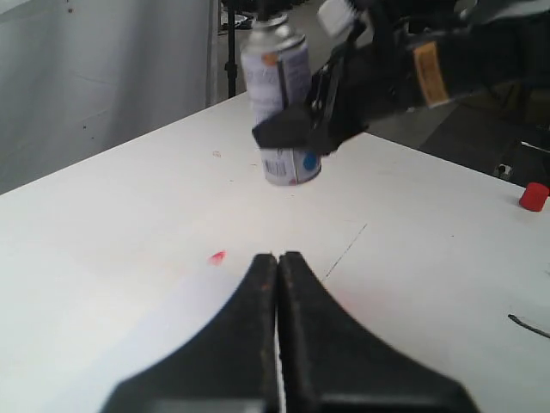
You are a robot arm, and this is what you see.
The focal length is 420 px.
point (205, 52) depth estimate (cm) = 134
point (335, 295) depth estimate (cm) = 49
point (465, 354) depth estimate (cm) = 44
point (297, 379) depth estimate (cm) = 6
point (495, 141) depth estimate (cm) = 299
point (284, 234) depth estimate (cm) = 57
